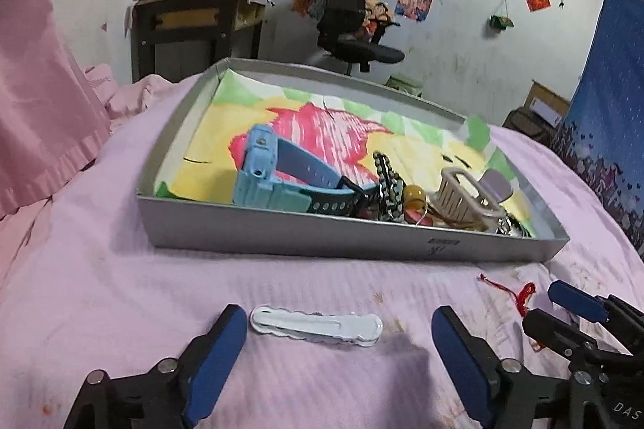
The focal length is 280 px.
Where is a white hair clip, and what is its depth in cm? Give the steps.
Position in the image: (317, 326)
Edge pixels: (314, 342), (317, 313)
Apparent size = sqrt((317 - 314)^2 + (342 - 313)^2) = 29 px
True size ≈ 1.3 cm
Depth = focal length * true size / apparent size = 280 * 1.3 / 29 = 12.6 cm
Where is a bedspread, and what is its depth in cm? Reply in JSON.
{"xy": [117, 282], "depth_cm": 10.1}
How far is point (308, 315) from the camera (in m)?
0.118
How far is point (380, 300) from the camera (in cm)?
13.4
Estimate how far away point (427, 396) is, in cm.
9.8
